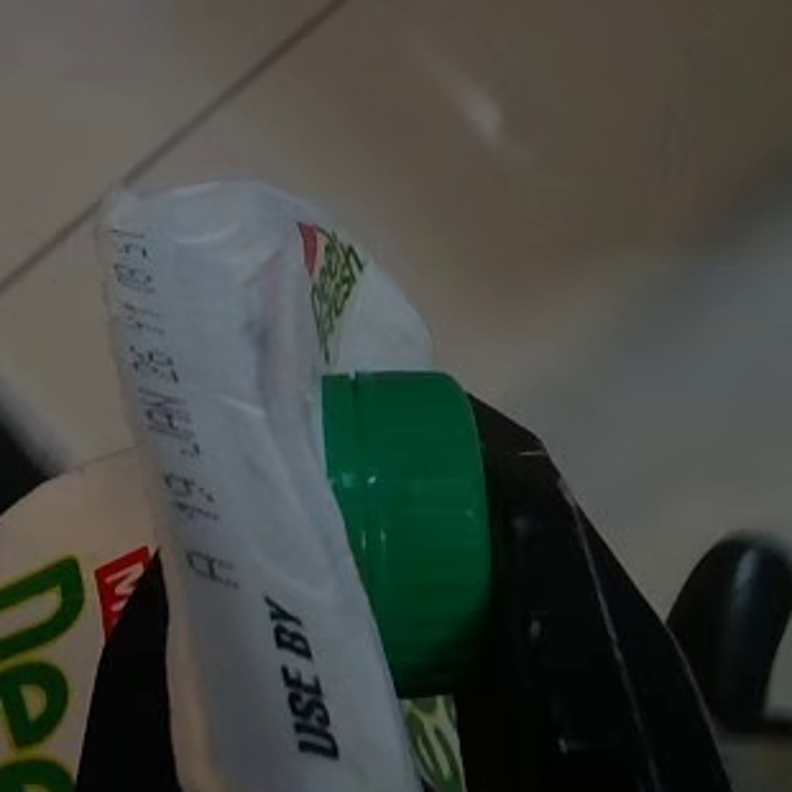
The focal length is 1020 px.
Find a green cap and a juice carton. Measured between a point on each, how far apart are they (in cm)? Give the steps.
Green cap: at (404, 517), depth ≈ 7.3 cm
Juice carton: at (228, 553), depth ≈ 6.5 cm
Gap in the image plane ≈ 1.2 cm
Depth gap = 7.3 − 6.5 = 0.8 cm
Distance = √(gap in the image plane² + depth gap²) = √(1.2² + 0.8²) = 1.4 cm
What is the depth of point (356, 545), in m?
0.073
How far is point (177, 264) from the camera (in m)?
0.082
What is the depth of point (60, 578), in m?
0.125
